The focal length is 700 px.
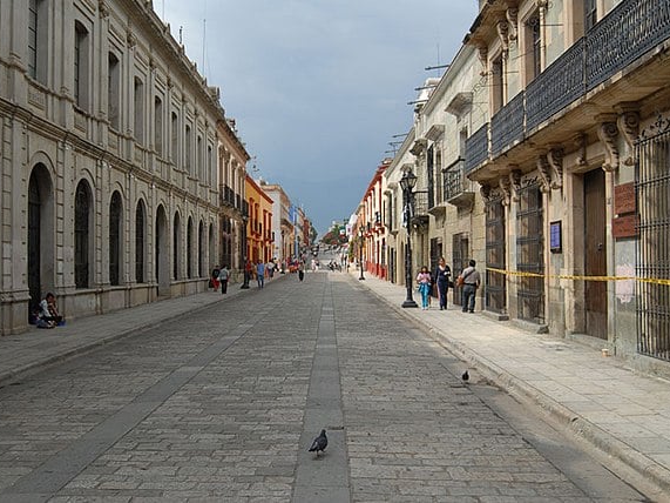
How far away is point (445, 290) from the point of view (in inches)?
858

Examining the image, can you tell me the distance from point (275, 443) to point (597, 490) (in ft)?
8.78

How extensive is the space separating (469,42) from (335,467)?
15.2 metres

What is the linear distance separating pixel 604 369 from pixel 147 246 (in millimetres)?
19024

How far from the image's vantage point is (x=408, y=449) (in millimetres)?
6058

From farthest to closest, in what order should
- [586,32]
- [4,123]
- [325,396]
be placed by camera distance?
1. [4,123]
2. [586,32]
3. [325,396]

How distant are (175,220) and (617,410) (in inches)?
1000

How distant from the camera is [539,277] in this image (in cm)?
1484

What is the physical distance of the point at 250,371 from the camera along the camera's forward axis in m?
10.2

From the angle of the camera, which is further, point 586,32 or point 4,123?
point 4,123

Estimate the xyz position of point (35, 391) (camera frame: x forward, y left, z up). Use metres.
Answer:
(8.88, 3.86, -1.81)

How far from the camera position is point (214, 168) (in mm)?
39955

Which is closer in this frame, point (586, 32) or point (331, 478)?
point (331, 478)

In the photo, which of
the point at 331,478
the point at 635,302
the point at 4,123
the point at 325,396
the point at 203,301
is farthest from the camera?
the point at 203,301

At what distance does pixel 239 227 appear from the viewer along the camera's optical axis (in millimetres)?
49835

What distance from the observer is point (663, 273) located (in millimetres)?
9147

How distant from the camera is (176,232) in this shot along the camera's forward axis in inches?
1208

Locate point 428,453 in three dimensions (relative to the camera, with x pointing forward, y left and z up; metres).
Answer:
(5.96, -0.80, -1.72)

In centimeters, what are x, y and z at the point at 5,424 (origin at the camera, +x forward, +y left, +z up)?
(700, 336, -176)

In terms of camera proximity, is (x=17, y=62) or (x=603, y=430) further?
(x=17, y=62)

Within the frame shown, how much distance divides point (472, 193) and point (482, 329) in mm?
5761

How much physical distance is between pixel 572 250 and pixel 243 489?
31.2ft

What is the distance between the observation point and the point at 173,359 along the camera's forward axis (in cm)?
1171
